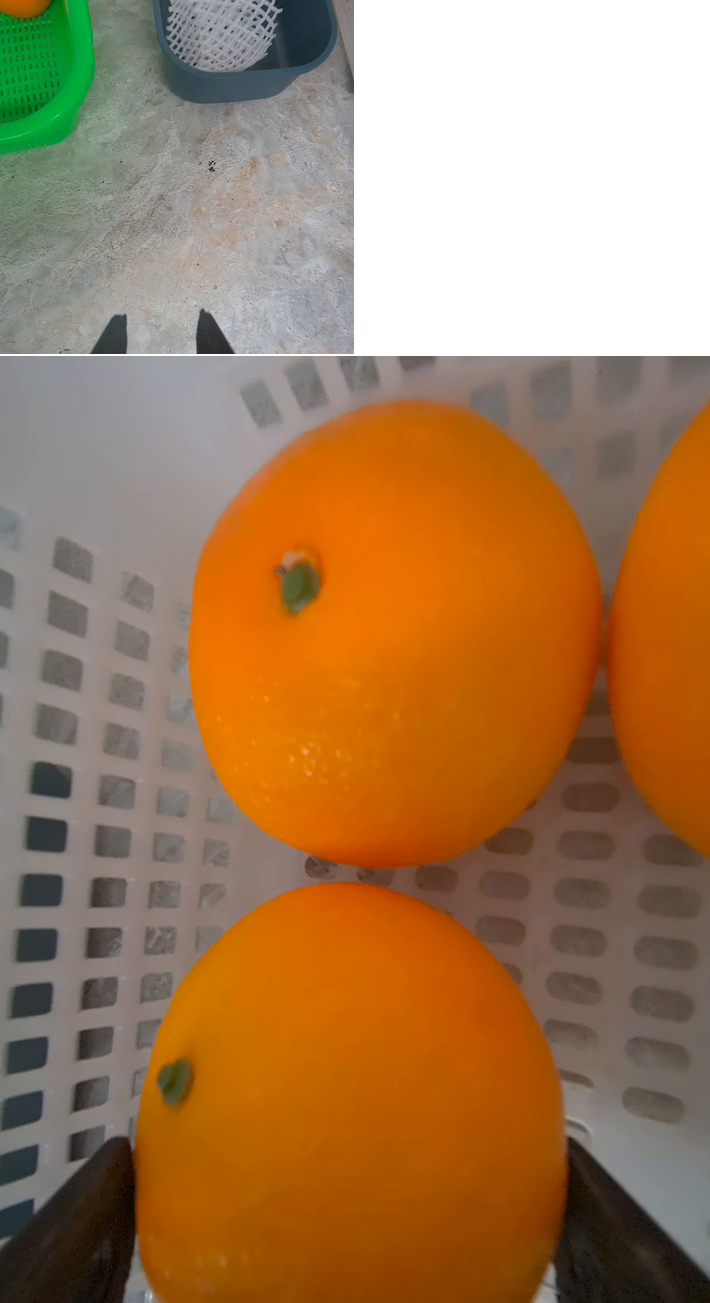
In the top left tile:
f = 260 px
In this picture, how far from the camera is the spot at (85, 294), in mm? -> 229 mm
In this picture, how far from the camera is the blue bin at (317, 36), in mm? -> 249 mm
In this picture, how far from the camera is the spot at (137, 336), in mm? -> 226 mm
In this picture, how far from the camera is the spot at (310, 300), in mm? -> 247 mm
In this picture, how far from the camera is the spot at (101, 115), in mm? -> 264 mm
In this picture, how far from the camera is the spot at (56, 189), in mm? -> 246 mm
